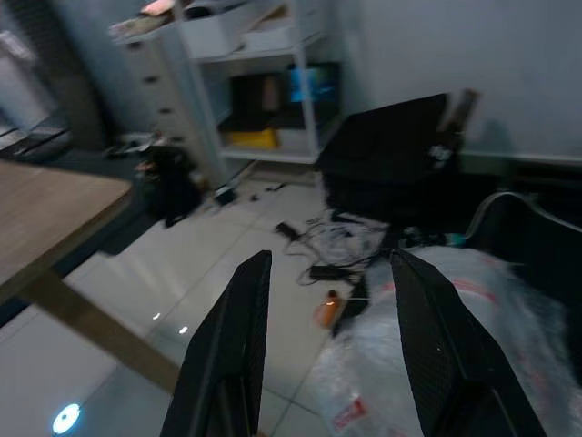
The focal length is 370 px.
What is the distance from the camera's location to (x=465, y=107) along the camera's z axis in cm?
110.3

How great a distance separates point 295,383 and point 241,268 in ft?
3.128

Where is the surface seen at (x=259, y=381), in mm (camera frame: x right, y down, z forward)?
(-7, 36, 81)

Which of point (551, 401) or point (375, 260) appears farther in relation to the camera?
point (375, 260)

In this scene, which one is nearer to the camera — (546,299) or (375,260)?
(546,299)

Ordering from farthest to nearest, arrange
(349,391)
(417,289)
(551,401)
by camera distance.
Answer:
(349,391)
(551,401)
(417,289)

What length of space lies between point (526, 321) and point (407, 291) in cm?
74.0

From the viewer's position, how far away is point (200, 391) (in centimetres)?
6.3

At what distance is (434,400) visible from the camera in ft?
0.251

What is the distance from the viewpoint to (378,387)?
0.674 metres

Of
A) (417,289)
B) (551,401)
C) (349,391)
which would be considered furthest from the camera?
(349,391)

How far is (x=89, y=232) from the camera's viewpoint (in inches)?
16.76

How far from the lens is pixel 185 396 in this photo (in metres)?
0.064

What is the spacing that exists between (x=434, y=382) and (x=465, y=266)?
787 mm

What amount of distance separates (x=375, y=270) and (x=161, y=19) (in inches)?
47.25

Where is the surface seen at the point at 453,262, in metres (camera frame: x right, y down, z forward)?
(0.352, 0.101, 0.804)

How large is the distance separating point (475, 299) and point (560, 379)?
0.671 ft

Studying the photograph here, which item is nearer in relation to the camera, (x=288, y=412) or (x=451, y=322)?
(x=451, y=322)

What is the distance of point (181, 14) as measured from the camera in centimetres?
134.1

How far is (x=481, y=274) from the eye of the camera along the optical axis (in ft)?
2.483

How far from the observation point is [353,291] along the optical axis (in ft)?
3.627

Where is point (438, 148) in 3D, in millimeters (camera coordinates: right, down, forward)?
(428, -193, 1073)

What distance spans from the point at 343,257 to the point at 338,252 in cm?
2.6
